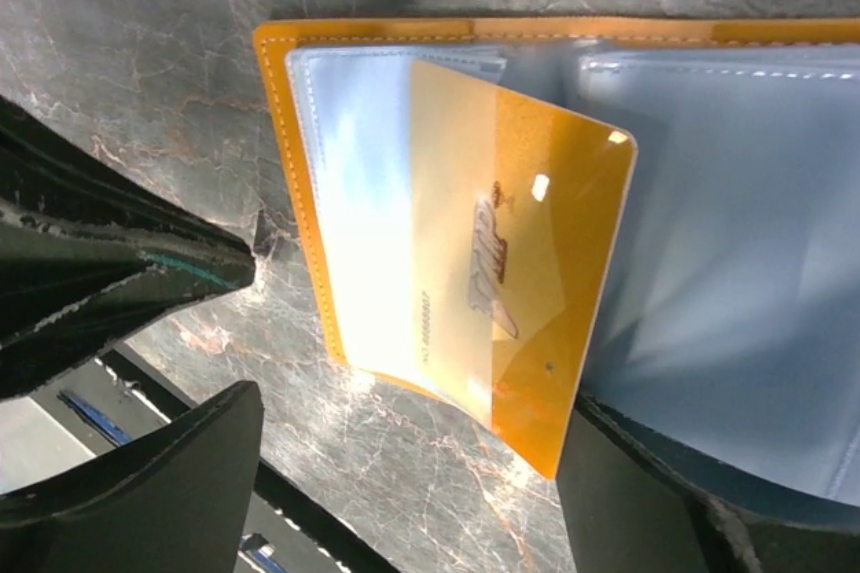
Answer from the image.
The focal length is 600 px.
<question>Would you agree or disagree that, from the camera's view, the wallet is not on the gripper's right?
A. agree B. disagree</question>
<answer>B</answer>
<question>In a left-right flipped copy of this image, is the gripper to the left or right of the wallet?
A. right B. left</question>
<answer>A</answer>
